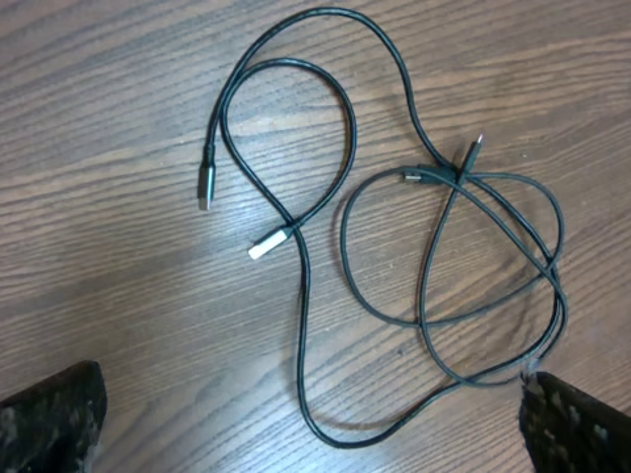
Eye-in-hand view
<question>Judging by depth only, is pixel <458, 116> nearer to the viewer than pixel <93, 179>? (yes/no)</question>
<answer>no</answer>
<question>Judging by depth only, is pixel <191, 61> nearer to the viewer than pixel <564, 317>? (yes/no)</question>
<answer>yes</answer>
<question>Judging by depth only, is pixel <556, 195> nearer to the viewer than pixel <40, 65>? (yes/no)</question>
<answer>no</answer>
